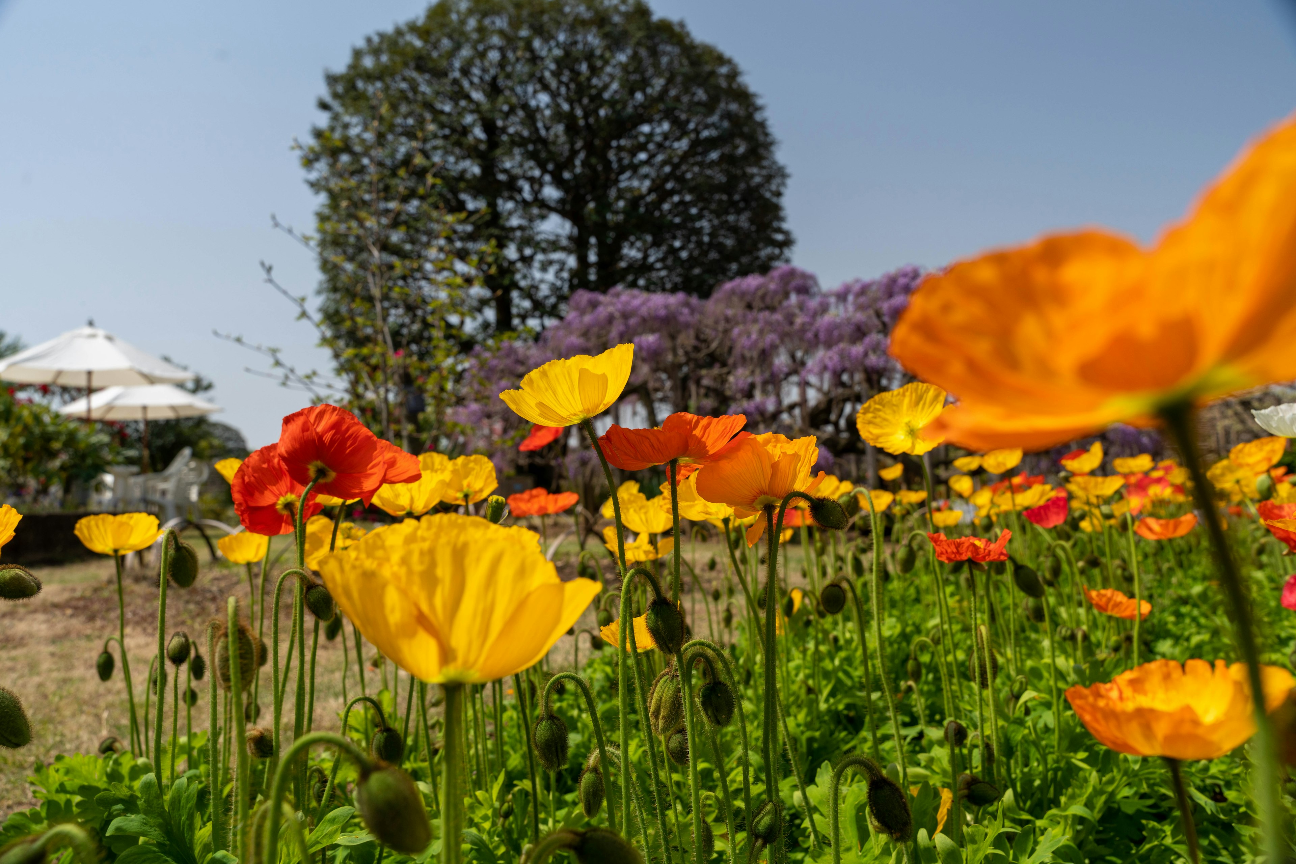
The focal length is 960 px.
Prompt: For this image, is the drooping flower bud located at (x=393, y=808) less than 0.4 meters away from the camera?
Response: yes

Prompt: What is the direct line distance between the point at (x=1079, y=379) and the yellow poppy flower located at (x=455, y=596), in m?
Response: 0.18 meters

Prompt: Which is the far one, the red poppy flower located at (x=670, y=442) or the yellow poppy flower located at (x=455, y=596)?
Response: the red poppy flower

Prompt: Please verify whether the lens is less than 0.13 meters from the point at (x=405, y=629).
Response: no

Prompt: How much deeper does the point at (x=564, y=406) sit in the image than the point at (x=1121, y=308), in m?
Response: 0.31 meters

Prompt: Does the point at (x=1079, y=379) fall at a range of less than 0.47 meters from the camera?
Response: yes

